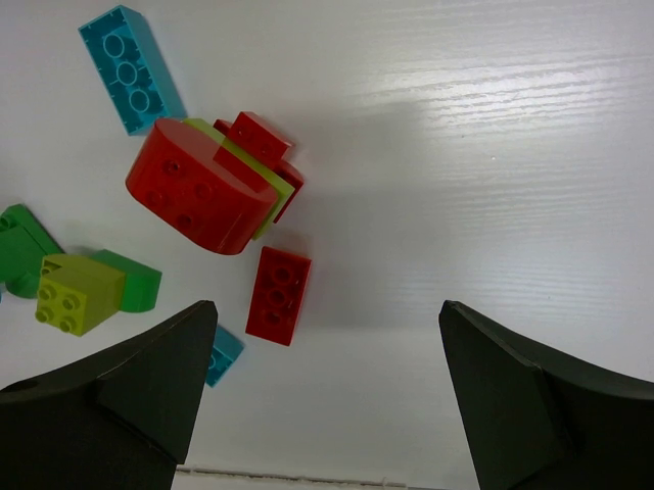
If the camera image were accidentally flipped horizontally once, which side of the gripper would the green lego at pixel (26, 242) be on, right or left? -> right
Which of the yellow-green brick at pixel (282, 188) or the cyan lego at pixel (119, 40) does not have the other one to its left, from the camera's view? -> the cyan lego
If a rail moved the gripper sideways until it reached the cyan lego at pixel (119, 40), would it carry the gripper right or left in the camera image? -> left
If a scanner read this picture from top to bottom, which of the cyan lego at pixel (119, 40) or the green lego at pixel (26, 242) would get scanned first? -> the cyan lego
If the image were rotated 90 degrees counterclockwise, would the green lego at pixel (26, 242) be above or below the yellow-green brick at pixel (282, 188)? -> below
